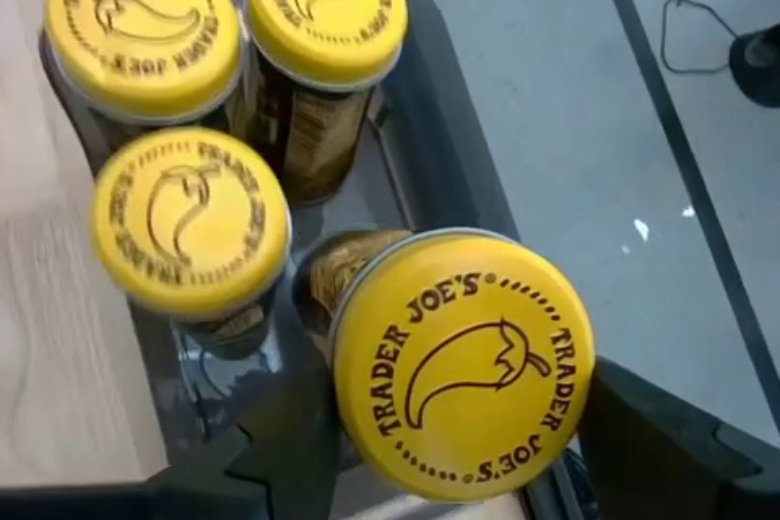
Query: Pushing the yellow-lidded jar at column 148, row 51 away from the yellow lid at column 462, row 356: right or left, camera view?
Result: Left.
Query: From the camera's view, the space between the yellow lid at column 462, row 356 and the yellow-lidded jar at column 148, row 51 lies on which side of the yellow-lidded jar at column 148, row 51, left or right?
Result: Right.
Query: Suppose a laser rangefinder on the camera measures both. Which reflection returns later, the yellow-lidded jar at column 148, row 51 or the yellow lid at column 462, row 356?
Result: The yellow-lidded jar.
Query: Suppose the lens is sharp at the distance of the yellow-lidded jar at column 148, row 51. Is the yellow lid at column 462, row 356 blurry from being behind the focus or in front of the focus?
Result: In front of the focus.
